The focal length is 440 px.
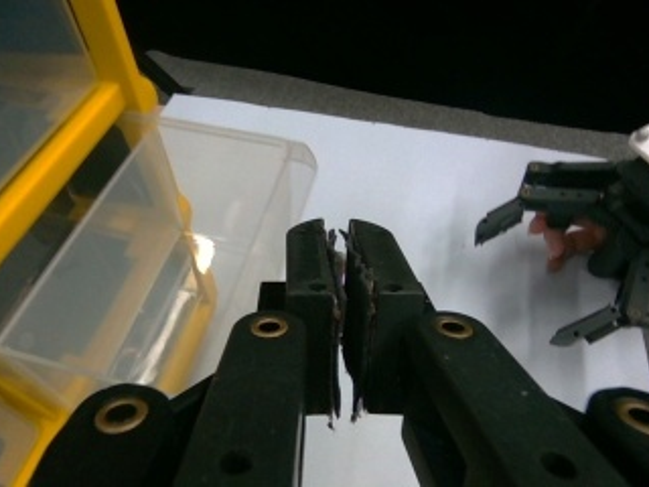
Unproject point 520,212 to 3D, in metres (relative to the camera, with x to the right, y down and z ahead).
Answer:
(0.139, -0.022, 0.323)

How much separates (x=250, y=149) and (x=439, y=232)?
262 mm

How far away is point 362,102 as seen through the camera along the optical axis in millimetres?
1412

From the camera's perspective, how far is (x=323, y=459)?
0.969ft

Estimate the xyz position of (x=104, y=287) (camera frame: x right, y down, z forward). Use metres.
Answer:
(-0.097, 0.019, 0.188)

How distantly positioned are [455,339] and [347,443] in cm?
26.2

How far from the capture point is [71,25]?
163 millimetres

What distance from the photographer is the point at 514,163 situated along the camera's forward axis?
1.561ft

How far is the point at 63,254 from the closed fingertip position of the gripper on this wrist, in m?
0.105

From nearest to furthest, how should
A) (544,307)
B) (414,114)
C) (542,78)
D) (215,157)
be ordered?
(215,157)
(544,307)
(542,78)
(414,114)

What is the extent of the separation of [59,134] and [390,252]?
14.4cm

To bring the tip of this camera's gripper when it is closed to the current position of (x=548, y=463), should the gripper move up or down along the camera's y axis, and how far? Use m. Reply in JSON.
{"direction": "down", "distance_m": 0.018}

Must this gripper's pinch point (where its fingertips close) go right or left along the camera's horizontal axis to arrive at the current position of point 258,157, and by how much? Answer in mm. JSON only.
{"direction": "left", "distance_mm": 32}

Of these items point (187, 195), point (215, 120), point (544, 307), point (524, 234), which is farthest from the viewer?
point (215, 120)

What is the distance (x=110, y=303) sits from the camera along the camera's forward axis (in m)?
0.196

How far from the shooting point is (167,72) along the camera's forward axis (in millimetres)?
1461

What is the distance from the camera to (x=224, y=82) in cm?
146.1

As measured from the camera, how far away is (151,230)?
0.718ft

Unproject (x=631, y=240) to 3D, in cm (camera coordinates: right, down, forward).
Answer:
(20.1, -0.2, 30.1)

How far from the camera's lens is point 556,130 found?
1355 mm

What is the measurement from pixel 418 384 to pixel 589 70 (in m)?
1.383

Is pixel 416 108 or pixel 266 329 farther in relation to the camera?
pixel 416 108

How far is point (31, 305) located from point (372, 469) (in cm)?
23.8

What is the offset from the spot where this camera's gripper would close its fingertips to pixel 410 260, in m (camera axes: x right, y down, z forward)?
(0.074, 0.008, 0.283)

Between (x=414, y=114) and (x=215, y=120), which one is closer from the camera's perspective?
(x=215, y=120)

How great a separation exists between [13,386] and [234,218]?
13.6 centimetres
